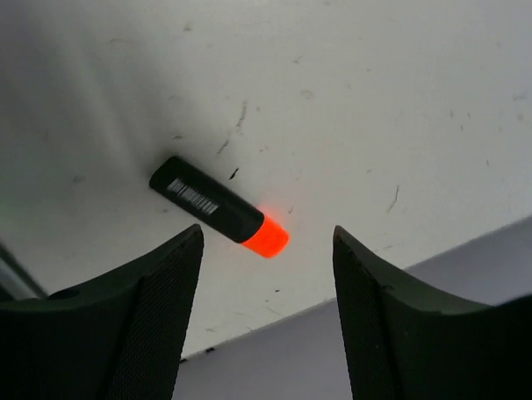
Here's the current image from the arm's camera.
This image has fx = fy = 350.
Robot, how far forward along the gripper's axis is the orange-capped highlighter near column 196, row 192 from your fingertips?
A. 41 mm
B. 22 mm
A
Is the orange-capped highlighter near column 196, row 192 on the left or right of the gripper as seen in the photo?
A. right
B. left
B
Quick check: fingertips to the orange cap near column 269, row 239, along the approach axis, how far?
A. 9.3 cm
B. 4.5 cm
B
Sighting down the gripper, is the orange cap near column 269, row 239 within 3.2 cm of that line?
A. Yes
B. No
B
